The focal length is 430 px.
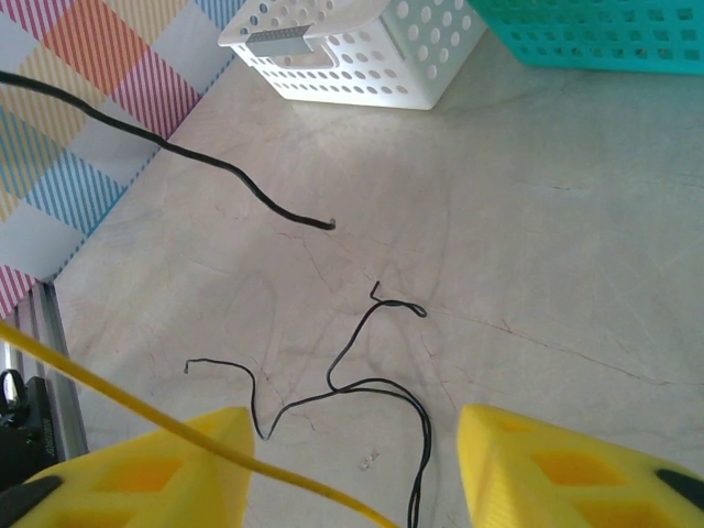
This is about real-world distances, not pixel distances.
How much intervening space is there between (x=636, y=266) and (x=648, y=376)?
0.154 ft

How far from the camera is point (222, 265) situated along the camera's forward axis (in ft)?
1.169

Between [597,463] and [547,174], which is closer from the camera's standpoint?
[597,463]

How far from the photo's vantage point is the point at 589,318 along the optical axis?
7.17 inches

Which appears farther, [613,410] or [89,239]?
[89,239]

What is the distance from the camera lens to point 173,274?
0.396 meters

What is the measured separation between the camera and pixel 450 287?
0.227 m

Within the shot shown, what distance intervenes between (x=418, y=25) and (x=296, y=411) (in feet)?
0.789

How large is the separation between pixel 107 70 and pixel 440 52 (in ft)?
1.547

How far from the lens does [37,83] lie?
0.516 m

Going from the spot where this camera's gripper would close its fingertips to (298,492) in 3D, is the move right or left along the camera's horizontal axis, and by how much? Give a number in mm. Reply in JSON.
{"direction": "left", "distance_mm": 26}

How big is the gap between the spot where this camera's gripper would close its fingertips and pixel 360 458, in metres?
0.131

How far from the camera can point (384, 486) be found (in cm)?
19.6

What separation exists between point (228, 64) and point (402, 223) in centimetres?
50.7

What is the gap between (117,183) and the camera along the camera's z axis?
0.612m

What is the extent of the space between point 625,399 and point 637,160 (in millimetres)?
114

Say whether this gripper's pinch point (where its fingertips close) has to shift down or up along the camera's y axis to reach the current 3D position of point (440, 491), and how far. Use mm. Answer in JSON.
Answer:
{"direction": "down", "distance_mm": 61}

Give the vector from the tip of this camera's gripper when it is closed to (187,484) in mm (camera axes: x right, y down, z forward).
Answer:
(-25, -3, -30)

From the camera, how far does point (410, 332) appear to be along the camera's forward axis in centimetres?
22.7

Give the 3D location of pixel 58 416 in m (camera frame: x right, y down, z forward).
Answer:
(-0.256, 0.134, 0.380)

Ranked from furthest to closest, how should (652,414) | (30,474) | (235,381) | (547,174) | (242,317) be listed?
(30,474)
(242,317)
(235,381)
(547,174)
(652,414)

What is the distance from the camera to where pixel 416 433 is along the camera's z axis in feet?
0.655

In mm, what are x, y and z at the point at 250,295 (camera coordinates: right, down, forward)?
(-71, 22, 318)

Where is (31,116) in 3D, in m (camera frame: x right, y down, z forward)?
(-0.387, -0.184, 0.525)

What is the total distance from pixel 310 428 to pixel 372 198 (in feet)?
0.497

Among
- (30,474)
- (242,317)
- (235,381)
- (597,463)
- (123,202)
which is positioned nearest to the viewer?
(597,463)

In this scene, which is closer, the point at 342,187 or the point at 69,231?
the point at 342,187
